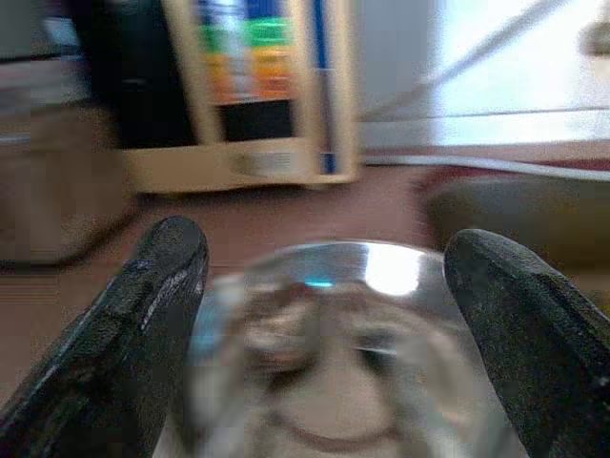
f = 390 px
Prompt: Of the bowl near <329, 333> and the spot at <240, 120>, which lies nearer to the camera?
Response: bowl near <329, 333>

Prompt: I want to know how far the spot at <270, 51> is from the bowl near <329, 333>. Answer in cm. Leave out the unit.
Response: 22.2

Prompt: Is the spot at <497, 338> or is the spot at <438, 337> the farther one from the camera?
Response: spot at <438, 337>

